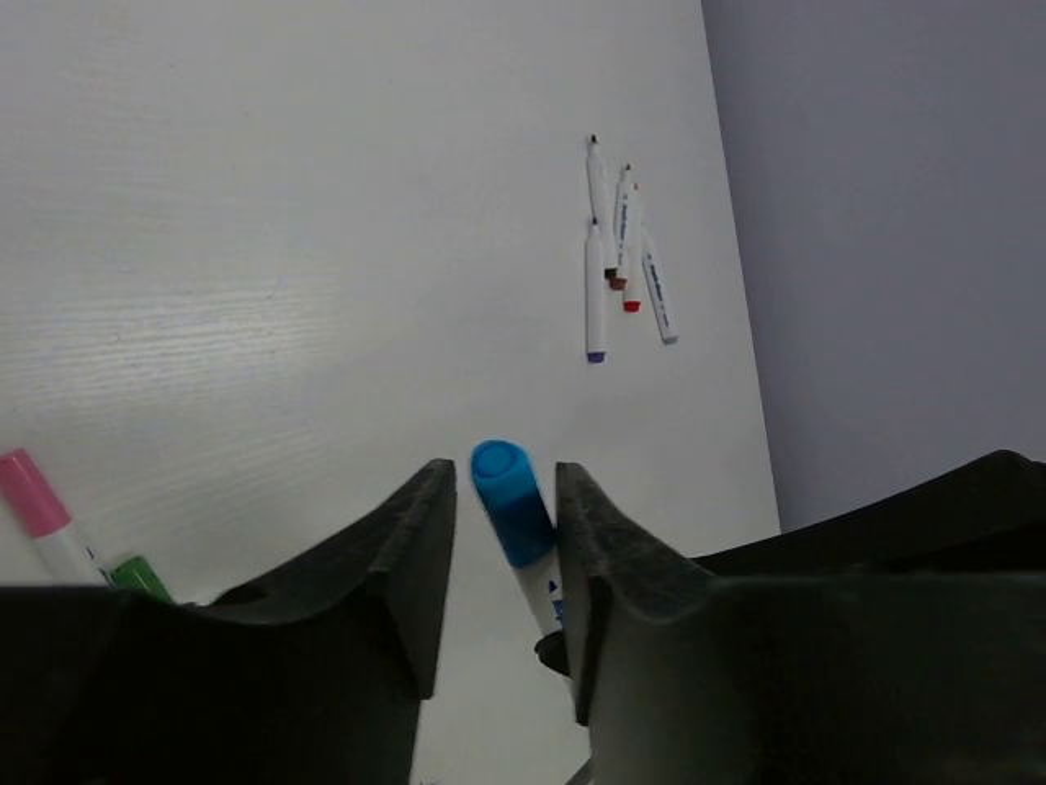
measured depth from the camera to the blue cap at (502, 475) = 5 inches
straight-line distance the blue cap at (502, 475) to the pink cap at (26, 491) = 8 inches
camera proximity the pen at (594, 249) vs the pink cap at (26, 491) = The pink cap
